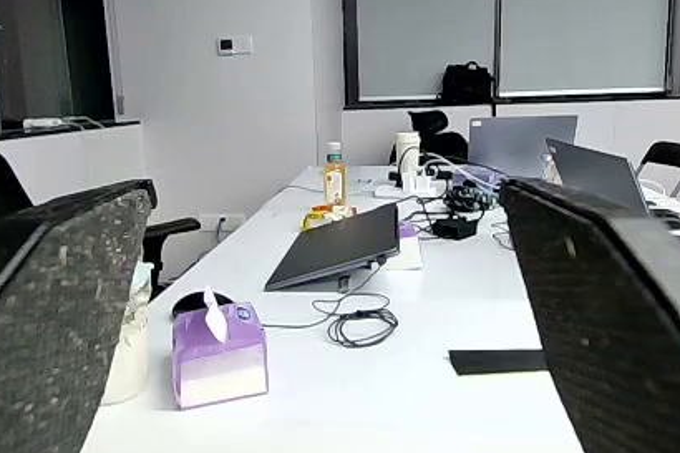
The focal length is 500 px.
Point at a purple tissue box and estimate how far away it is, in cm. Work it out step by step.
Location: (214, 370)
Edges: (173, 363), (265, 345)
Span in the image = sqrt((265 - 173)^2 + (363 - 345)^2) = 94 px
Real span: about 9.7 cm
Depth = focal length * real span / span in the image = 500 * 9.7 / 94 = 51.6 cm
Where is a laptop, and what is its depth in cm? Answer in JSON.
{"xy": [508, 146], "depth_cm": 154.4}
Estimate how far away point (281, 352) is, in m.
0.64
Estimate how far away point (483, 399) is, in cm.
53.4
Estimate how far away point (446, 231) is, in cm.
109.5
